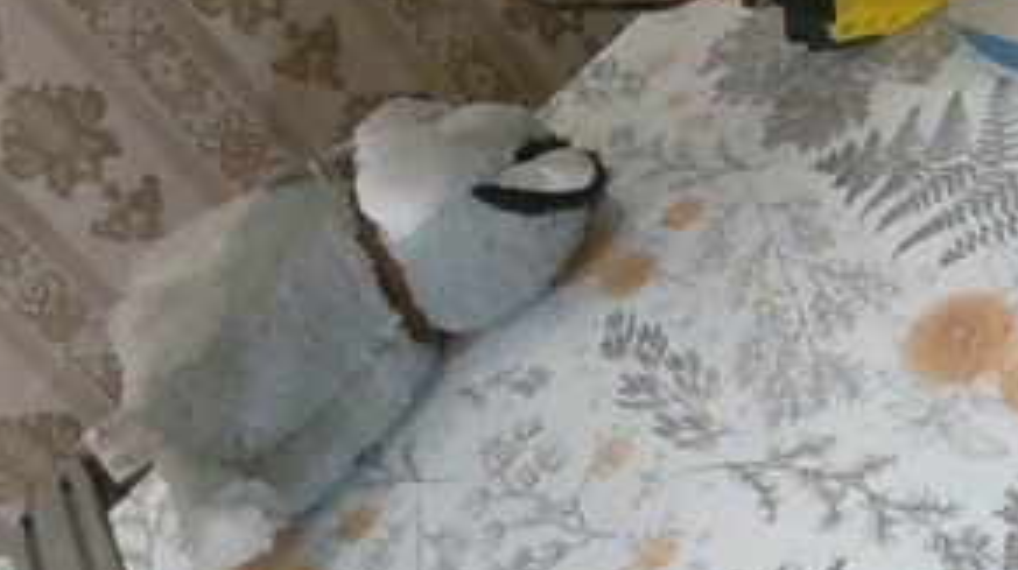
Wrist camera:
Q1. To slide the grey stuffed dog to the horizontal centre of the photo, which way should it move, right or left?
A1. right

Q2. Which way does the grey stuffed dog travel if it's shoved outward, away from the photo's middle, left or right?
A2. left

